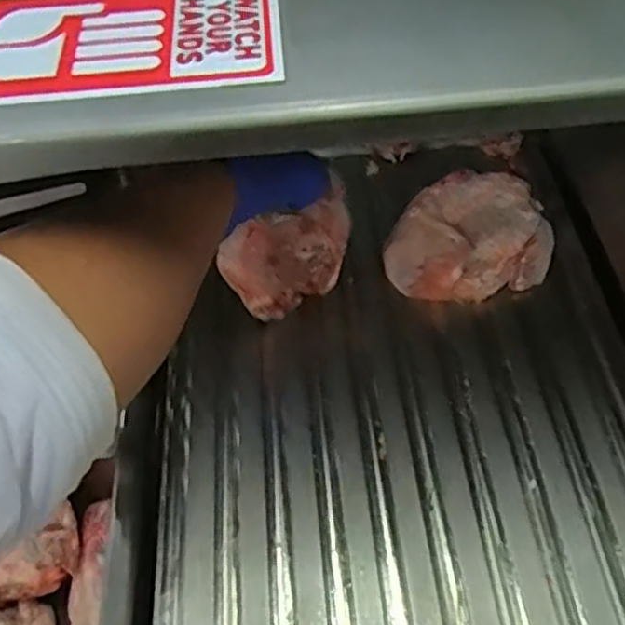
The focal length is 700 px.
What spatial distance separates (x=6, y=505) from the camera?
0.254m

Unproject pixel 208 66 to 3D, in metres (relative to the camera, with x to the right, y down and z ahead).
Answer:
(-0.046, -0.108, 0.307)

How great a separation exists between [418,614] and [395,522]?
6.8cm

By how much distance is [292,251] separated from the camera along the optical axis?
58.9cm

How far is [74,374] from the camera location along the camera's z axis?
0.295 m

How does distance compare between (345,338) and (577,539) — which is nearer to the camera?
(577,539)

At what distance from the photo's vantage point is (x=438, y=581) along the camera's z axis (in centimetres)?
50.2

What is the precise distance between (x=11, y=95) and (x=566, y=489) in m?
0.467

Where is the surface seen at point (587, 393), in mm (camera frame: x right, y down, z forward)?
(231, 68, 590)

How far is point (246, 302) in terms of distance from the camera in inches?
23.74

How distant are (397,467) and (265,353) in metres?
0.156

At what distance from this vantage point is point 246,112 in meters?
0.295

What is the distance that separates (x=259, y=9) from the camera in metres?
0.328

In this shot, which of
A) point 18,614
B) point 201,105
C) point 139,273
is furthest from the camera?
point 18,614

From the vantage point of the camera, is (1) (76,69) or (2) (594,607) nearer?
(1) (76,69)

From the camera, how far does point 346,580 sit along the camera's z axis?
50.6 cm

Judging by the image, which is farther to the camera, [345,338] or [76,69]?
[345,338]

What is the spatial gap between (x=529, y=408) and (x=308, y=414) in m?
0.185

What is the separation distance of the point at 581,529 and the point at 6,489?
42.4 centimetres

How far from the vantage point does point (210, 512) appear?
0.543 m

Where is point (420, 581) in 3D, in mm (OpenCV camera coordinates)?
(78, 194, 502)

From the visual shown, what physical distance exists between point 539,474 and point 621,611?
0.356ft

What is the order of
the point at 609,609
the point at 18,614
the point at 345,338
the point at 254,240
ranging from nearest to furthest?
1. the point at 609,609
2. the point at 254,240
3. the point at 345,338
4. the point at 18,614
